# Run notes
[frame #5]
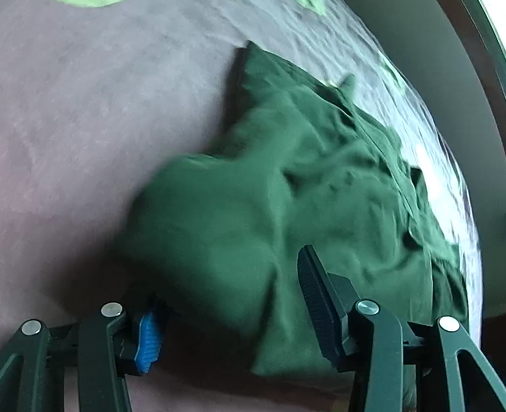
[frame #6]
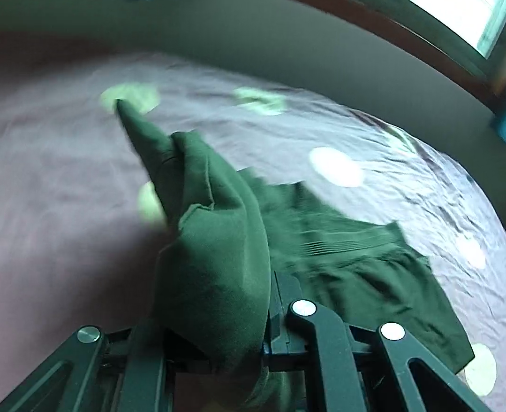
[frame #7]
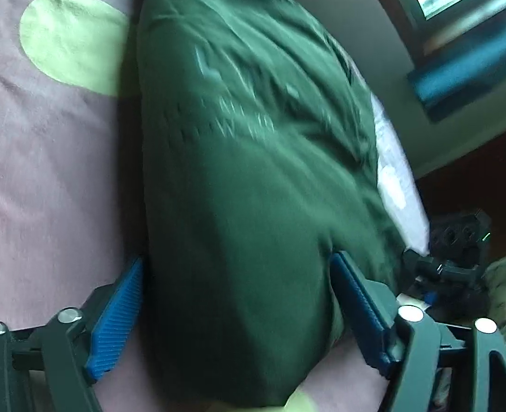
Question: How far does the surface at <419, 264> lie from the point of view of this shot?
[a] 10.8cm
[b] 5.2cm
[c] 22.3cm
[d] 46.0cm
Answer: [c]

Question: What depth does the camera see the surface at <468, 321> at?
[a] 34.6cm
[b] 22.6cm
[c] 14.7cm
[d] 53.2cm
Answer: [b]

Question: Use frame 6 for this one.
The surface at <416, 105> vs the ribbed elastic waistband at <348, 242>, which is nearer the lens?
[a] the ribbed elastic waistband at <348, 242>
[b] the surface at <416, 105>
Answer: [a]

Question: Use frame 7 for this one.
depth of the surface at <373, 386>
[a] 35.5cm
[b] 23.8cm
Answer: [b]

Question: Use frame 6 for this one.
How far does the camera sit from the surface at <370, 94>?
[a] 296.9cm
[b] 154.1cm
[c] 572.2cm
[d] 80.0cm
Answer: [d]

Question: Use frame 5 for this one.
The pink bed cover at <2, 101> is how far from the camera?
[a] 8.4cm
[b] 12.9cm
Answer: [a]

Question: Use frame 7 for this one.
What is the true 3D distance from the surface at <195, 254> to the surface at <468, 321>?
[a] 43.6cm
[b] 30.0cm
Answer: [b]

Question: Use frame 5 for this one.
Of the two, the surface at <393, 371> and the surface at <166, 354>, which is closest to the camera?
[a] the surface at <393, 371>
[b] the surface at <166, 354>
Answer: [a]

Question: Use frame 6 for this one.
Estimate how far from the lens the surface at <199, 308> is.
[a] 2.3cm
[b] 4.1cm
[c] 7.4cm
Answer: [c]

